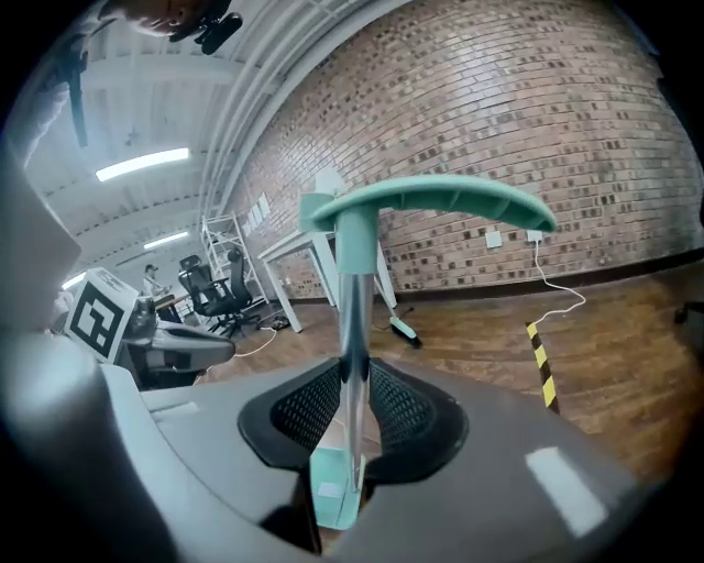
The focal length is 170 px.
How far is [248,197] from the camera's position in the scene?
2221 millimetres

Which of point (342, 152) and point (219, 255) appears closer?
point (342, 152)

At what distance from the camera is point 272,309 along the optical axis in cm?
251.3

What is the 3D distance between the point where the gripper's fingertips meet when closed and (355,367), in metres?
0.015

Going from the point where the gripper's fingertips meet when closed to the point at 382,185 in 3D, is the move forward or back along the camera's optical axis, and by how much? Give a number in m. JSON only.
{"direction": "back", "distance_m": 0.040}

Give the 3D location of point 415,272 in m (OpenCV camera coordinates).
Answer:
(0.447, -0.041, 1.181)

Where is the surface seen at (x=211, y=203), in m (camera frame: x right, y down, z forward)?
(-3.246, -1.675, 2.878)

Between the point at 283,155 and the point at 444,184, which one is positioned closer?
the point at 444,184

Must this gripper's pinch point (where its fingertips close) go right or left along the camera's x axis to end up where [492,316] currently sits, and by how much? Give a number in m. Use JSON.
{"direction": "right", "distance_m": 0.775}

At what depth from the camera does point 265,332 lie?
5.412 feet

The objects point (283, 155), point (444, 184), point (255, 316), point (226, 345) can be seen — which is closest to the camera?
point (444, 184)

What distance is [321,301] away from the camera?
6.501 feet

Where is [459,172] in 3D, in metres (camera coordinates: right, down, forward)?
(0.610, -0.617, 0.775)

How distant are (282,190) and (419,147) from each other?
152.0 cm

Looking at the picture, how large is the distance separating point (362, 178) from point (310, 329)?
131.8 centimetres

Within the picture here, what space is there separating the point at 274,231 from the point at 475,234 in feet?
7.265

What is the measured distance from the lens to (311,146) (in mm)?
1258

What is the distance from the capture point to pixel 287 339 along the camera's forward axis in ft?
4.432

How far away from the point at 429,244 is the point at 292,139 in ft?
5.515

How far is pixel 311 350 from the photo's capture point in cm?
107.9

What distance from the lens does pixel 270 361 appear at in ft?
3.555

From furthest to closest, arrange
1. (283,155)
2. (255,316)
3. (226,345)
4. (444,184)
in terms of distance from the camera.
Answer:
(255,316), (283,155), (226,345), (444,184)

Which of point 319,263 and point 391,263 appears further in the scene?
point 319,263

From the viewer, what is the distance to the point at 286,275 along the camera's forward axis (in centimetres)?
227.2

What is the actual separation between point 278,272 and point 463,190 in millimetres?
2604

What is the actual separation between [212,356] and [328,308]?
5.406ft

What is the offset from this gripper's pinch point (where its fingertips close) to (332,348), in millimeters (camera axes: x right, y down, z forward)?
(-137, 408, 921)
